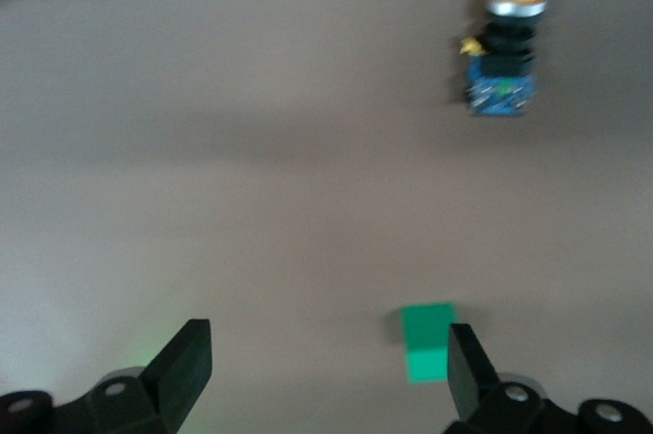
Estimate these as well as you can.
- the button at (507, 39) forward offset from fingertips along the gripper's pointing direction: 3.3 inches.
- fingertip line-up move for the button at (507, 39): Right: 3.7 inches; up: 5.4 inches.
